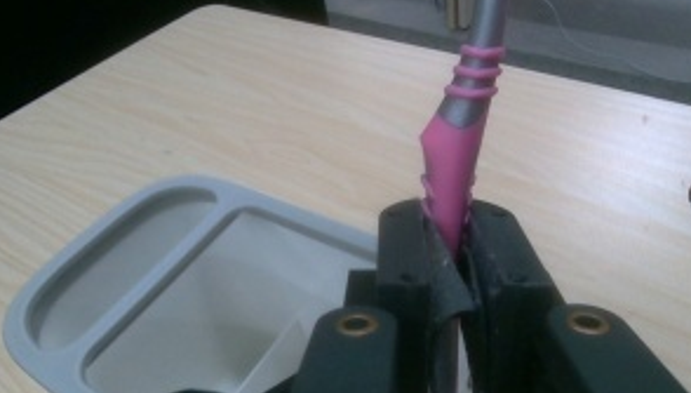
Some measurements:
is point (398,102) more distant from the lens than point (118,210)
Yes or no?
yes

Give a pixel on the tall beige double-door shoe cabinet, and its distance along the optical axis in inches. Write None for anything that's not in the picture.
None

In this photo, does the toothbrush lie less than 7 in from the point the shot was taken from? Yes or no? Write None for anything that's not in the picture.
yes

